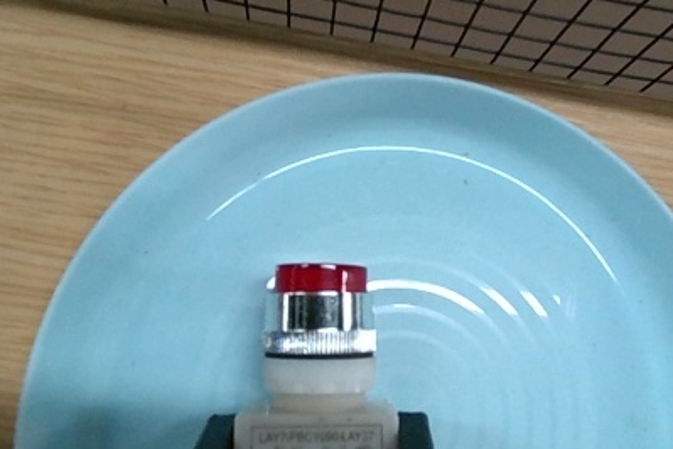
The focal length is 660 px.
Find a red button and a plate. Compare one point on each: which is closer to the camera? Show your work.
Red button: pixel (296, 277), depth ≈ 15.5 cm
Plate: pixel (554, 323), depth ≈ 18.3 cm
Comparison: 15.5 < 18.3
Closer: red button
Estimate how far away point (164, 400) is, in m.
0.168
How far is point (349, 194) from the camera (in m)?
0.182
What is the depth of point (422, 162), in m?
0.184
